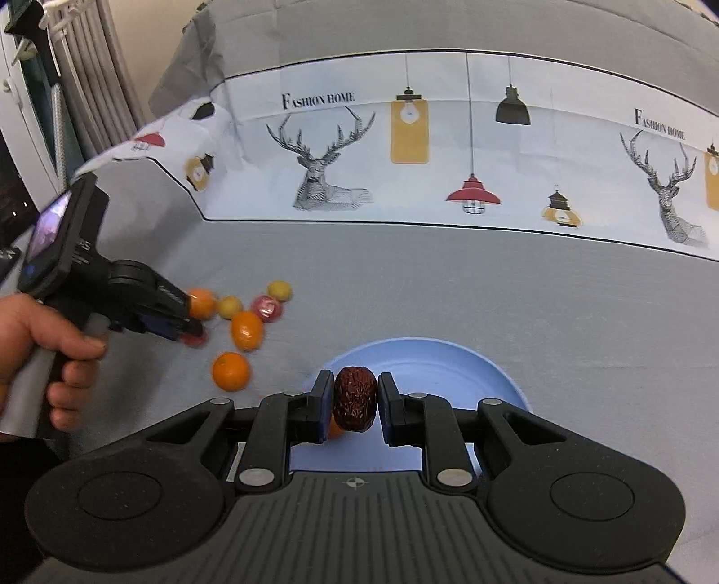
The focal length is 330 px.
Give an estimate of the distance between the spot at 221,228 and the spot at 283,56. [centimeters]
32.6
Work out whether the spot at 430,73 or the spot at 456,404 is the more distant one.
spot at 430,73
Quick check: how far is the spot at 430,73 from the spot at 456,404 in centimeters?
48.1
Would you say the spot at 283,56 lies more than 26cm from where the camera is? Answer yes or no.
yes
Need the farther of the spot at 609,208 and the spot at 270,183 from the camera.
spot at 270,183
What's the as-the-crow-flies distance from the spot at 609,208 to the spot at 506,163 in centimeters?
18.4
